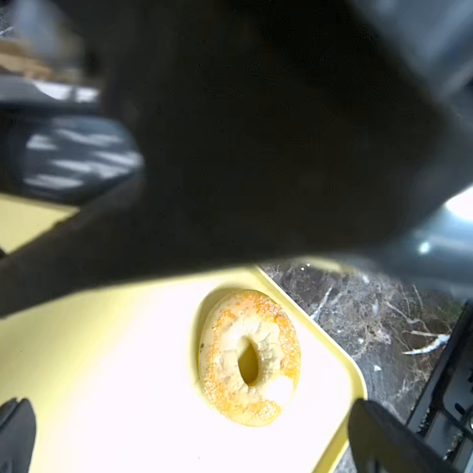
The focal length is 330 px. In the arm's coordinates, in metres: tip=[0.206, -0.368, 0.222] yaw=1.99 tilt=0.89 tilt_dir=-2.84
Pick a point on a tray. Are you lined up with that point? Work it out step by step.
Tray: pixel (143, 461)
Spot straight below the gripper: (157, 394)
Error right in the picture ≈ -0.009 m
Error up in the picture ≈ -0.044 m
Picture right, in the arm's axes = (cos(yaw), sin(yaw)) = (cos(1.99), sin(1.99)) = (-0.407, 0.913)
Picture up, in the arm's axes = (-sin(yaw), cos(yaw)) = (-0.913, -0.407)
Move = error right × picture right + error up × picture up = -0.009 × (-0.407, 0.913) + (-0.044) × (-0.913, -0.407) = (0.044, 0.010) m
Goal = tip + move = (0.206, -0.368) + (0.044, 0.010) = (0.250, -0.358) m
Distance to move = √(0.044² + 0.010²) = 0.045 m
Lined up (within 0.02 m)? 0.045 ≥ 0.02, so no
